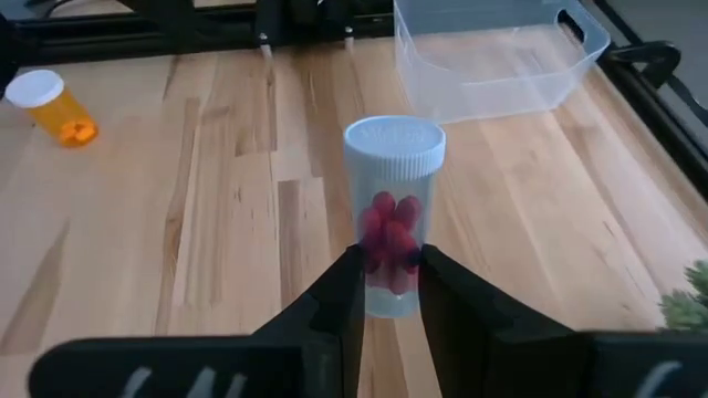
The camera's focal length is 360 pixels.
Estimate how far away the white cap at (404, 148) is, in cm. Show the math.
Real span ~ 2.3 cm
Opposite edges: (344, 148), (445, 148)
Apparent span = 445 - 344 = 101 px
Distance = focal length * real span / apparent span = 360 * 2.3 / 101 = 8.2 cm
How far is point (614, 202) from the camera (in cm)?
33.5
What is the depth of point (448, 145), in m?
0.370
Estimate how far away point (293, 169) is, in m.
0.353
